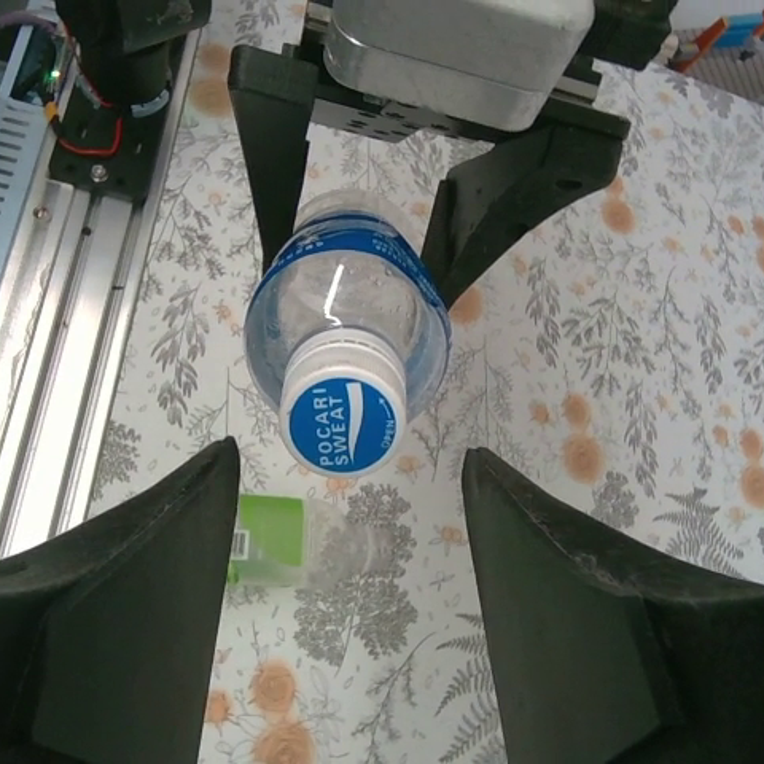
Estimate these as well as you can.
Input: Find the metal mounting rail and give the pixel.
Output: (5, 319)
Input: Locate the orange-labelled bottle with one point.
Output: not in view
